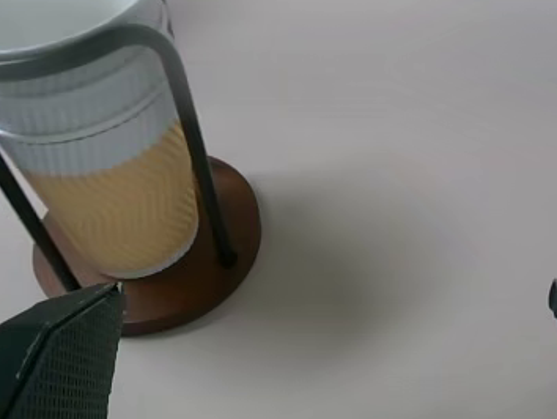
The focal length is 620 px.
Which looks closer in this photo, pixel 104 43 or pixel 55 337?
pixel 55 337

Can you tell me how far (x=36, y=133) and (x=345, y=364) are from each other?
0.135 metres

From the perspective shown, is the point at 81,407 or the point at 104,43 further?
the point at 104,43

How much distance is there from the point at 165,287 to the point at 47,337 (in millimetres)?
187

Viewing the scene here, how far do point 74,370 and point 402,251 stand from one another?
0.203 metres

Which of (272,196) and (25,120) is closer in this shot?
(25,120)

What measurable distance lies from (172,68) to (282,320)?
0.354 ft

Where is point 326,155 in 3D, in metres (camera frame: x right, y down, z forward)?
(0.024, -0.026, 0.308)

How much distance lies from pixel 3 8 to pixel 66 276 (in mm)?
102

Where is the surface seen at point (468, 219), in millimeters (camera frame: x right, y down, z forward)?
(83, 5, 272)

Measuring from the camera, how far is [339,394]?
0.223 meters

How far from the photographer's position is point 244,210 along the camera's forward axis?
285mm

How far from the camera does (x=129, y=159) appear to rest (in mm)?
211

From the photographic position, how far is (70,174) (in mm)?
208

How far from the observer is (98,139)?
20.0 cm

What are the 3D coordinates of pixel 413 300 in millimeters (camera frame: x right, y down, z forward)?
(54, 36, 247)

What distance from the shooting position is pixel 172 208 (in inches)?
9.42

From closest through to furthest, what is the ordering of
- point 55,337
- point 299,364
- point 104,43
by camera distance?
point 55,337
point 104,43
point 299,364

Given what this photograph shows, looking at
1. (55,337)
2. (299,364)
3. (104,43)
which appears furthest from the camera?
(299,364)

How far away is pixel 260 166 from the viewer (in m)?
0.307

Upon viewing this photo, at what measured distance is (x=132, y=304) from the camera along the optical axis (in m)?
0.254

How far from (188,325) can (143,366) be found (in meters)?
0.024

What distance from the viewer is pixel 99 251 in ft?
0.788
